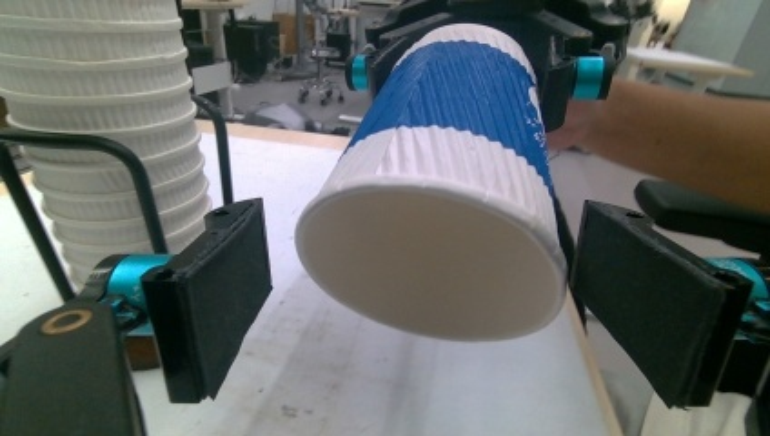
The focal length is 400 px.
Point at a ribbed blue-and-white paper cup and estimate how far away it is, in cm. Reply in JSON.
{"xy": [429, 249], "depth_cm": 9.7}
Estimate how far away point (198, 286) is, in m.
0.070
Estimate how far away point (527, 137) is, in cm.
10.8
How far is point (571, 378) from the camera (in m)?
0.231
